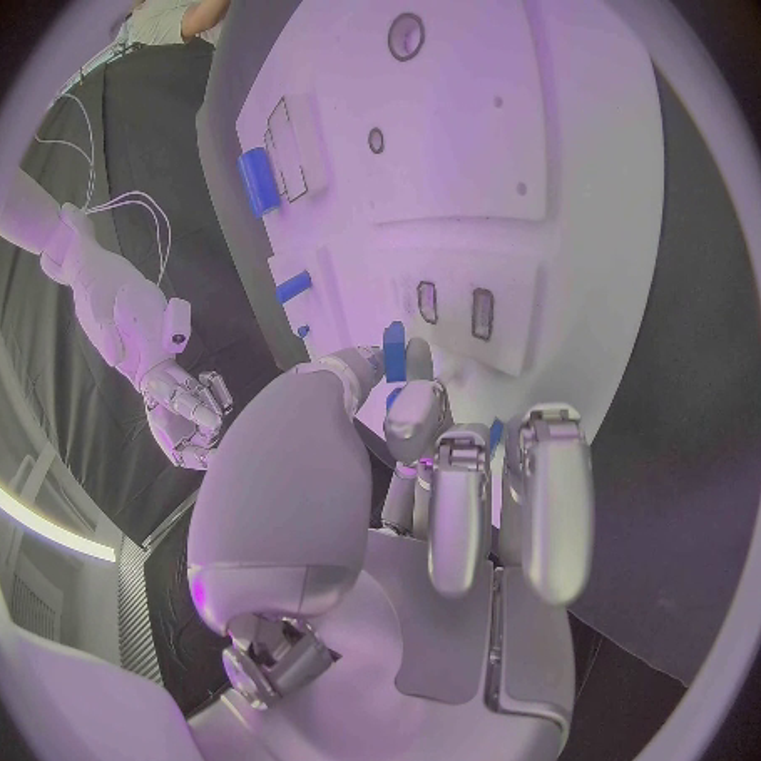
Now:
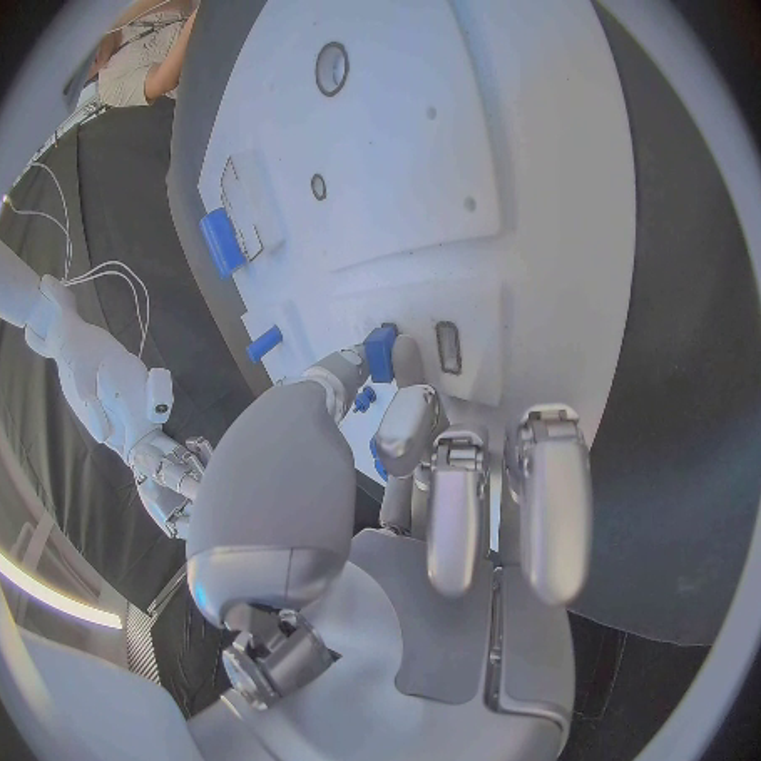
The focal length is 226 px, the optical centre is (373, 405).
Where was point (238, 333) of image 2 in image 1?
[261, 277]
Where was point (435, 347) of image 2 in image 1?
[469, 312]
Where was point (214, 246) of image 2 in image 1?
[252, 184]
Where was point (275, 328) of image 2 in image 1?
[304, 273]
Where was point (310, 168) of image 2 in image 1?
[369, 122]
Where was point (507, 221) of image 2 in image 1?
[551, 212]
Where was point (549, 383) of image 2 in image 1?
[568, 366]
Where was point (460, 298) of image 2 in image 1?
[500, 270]
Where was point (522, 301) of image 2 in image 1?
[555, 285]
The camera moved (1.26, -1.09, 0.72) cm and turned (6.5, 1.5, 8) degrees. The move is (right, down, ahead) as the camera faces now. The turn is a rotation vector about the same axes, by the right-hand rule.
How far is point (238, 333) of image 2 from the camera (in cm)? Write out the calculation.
In image 1: (261, 277)
Lens distortion: too large to triangulate
Estimated depth ≈ 42.5 cm
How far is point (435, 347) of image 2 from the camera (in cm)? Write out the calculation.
In image 1: (469, 312)
Lens distortion: too large to triangulate
Estimated depth ≈ 11.1 cm
